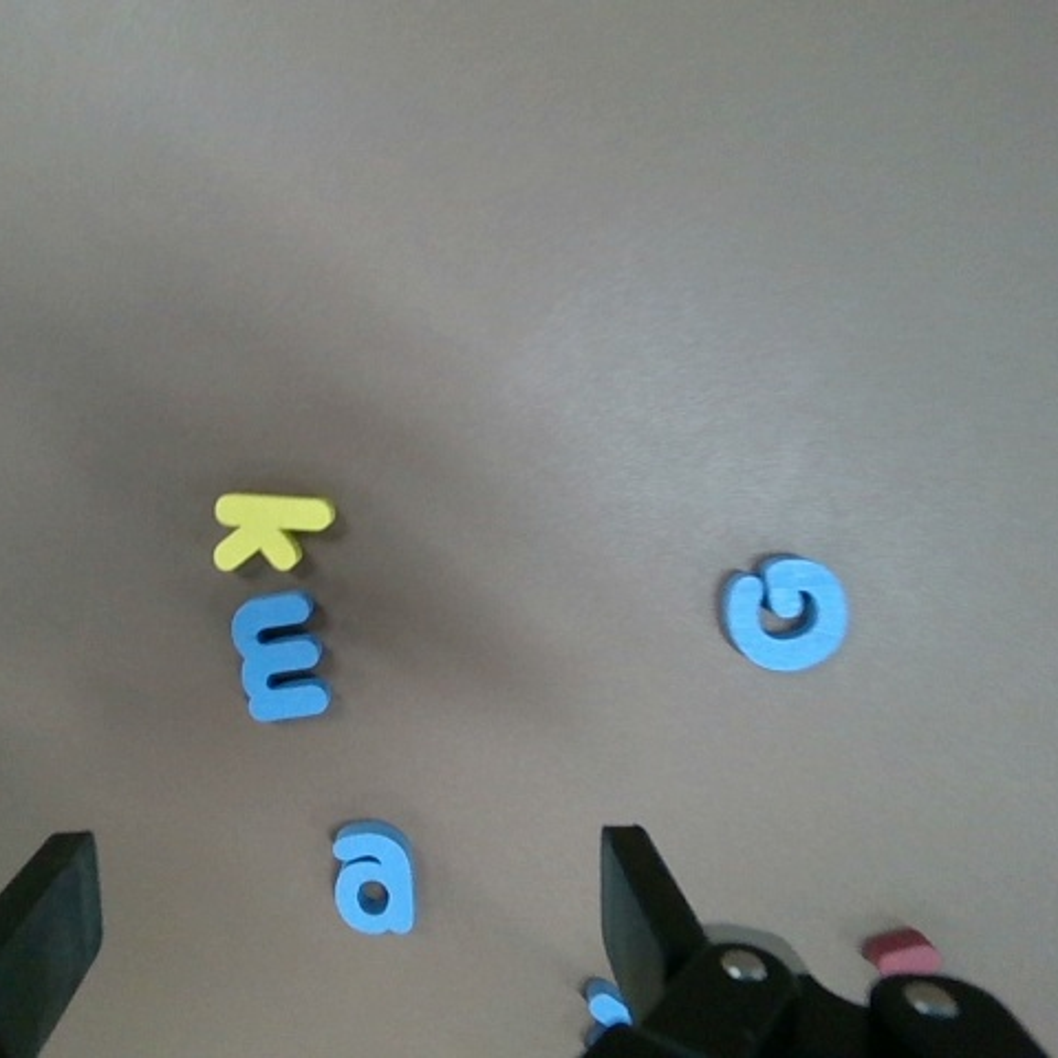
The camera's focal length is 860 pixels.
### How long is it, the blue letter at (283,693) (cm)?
3.7

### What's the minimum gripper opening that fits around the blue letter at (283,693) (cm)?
2.3

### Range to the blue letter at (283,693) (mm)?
250

